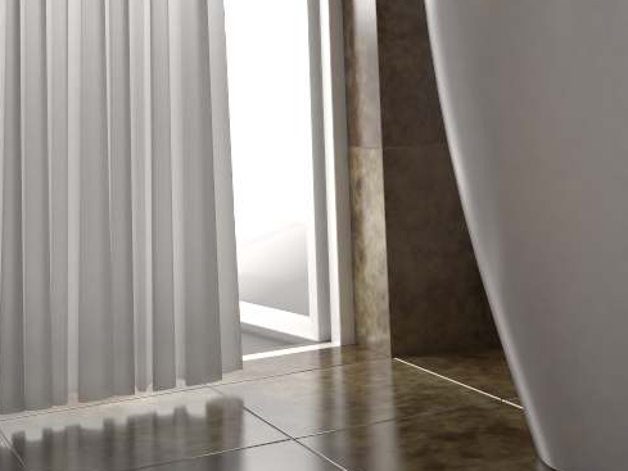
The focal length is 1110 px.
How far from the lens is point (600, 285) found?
1.29 meters

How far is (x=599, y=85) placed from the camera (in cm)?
123

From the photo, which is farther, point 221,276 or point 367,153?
point 367,153

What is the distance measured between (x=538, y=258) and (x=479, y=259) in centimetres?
12

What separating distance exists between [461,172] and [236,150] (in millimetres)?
1100

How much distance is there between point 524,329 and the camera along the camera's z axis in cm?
138

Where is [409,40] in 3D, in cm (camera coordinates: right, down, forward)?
(17, -35, 202)

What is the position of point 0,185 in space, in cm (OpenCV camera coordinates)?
(-47, -8, 173)

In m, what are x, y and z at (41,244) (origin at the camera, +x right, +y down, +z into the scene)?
(-0.40, 0.01, 1.72)

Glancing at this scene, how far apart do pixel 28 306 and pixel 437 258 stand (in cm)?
73

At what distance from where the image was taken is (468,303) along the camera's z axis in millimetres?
2117

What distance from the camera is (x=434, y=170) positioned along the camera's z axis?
2.07 metres

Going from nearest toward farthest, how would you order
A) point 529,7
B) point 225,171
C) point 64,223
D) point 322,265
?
point 529,7, point 64,223, point 225,171, point 322,265

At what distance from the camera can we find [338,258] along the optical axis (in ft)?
7.07

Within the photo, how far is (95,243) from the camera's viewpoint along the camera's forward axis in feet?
5.76

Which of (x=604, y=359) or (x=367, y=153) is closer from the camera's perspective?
(x=604, y=359)

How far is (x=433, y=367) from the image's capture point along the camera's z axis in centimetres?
197

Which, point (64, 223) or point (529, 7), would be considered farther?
point (64, 223)

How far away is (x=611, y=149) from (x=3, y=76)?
0.94m

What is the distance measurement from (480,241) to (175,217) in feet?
2.04

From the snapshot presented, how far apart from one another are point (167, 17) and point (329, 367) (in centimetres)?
66

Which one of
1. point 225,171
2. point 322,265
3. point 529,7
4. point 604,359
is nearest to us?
point 529,7

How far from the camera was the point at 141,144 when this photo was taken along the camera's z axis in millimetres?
1793
